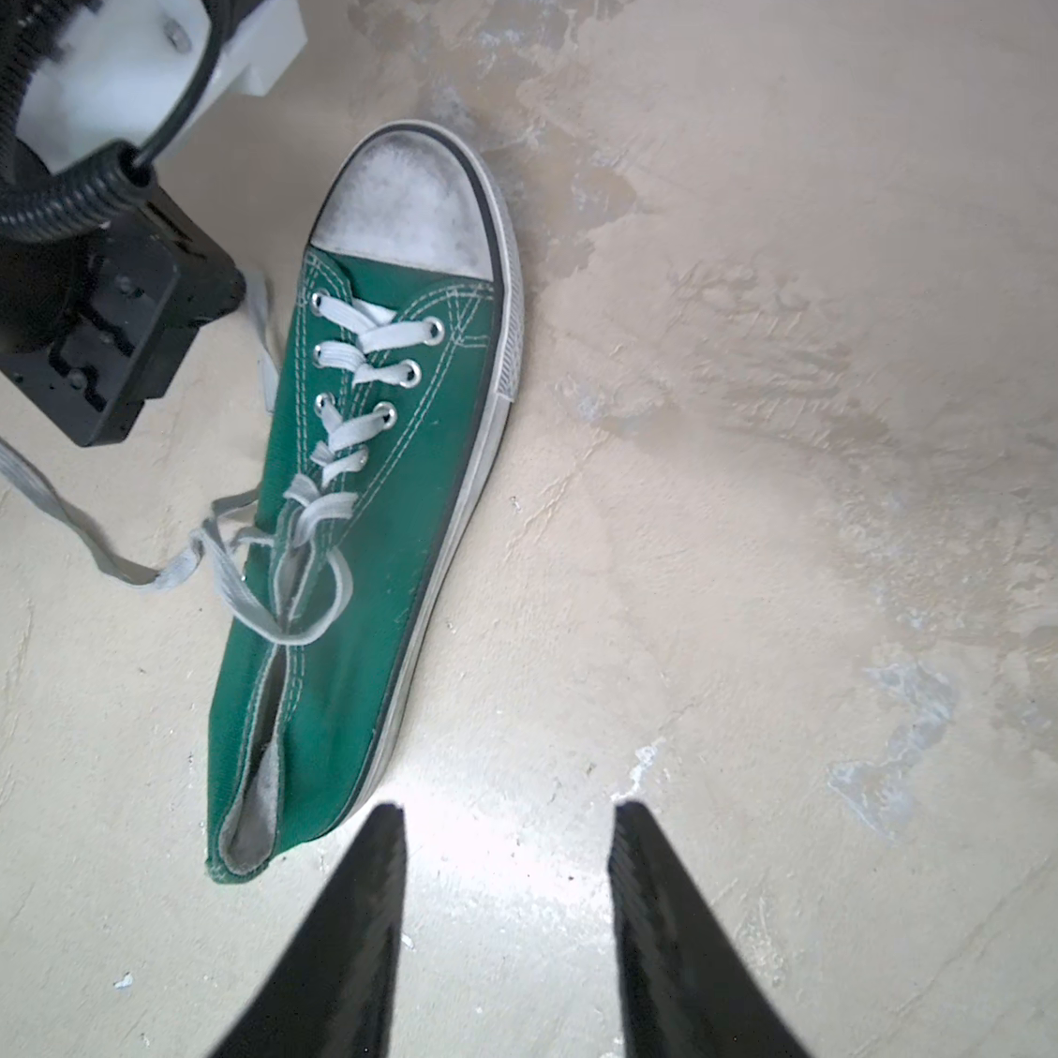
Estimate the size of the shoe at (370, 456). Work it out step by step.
Real size ≈ 24.5 cm
Edges: (247, 879), (462, 141)
Size in pixels = sqrt((462 - 247)^2 + (879 - 141)^2) = 769 px
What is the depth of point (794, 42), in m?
0.251
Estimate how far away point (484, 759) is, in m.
0.253
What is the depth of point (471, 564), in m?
0.259
